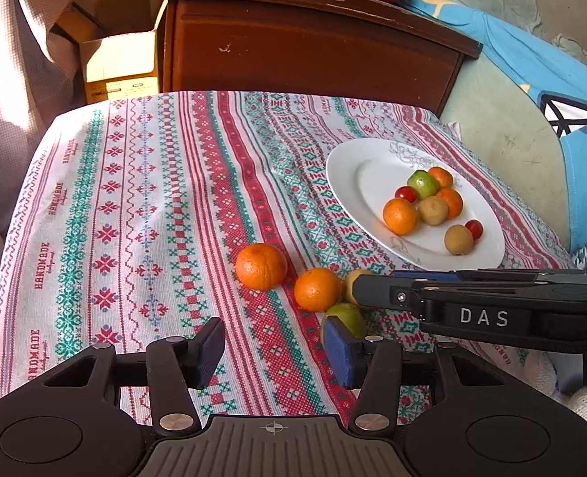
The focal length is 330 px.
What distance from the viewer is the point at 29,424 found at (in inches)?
1.76

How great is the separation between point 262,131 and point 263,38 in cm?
13.1

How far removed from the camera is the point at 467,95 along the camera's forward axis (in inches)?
18.82

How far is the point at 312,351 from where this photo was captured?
7.80 inches

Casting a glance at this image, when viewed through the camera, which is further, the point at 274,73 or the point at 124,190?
the point at 274,73

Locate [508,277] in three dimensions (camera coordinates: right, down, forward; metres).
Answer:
(0.131, 0.023, 0.173)

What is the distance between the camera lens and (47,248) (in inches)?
7.74

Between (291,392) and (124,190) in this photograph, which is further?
(124,190)

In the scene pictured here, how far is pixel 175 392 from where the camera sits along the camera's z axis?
0.227 ft

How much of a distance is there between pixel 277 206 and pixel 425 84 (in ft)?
1.25

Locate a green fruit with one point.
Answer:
(346,318)

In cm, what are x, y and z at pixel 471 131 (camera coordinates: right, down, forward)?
(30.0, -18.0, 48.4)

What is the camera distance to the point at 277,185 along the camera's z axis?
29.8 centimetres

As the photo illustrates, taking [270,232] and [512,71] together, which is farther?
[512,71]

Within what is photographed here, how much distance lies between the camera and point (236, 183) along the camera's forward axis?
0.959 ft

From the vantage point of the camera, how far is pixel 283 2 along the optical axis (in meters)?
0.32

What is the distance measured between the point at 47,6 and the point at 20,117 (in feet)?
0.57

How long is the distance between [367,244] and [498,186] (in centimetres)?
26.6
